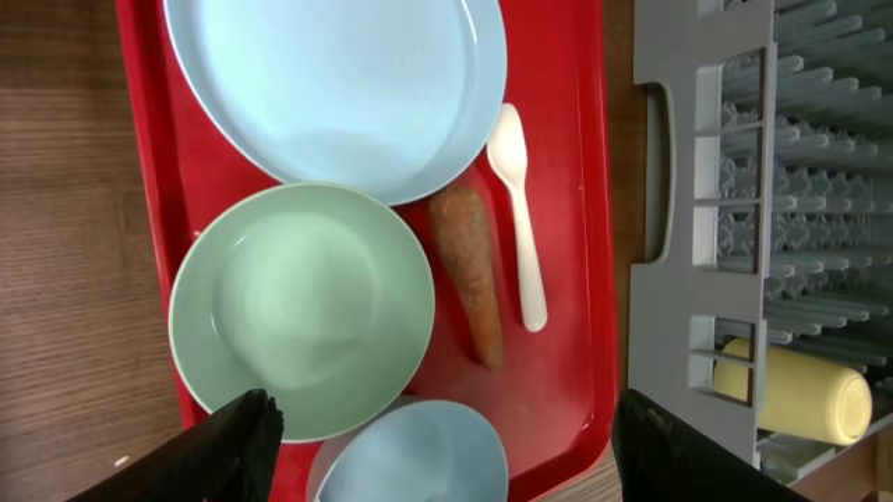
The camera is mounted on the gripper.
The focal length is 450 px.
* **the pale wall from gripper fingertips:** Not in view
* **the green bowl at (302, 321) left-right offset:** 3 in to the left
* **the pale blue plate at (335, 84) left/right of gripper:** Left
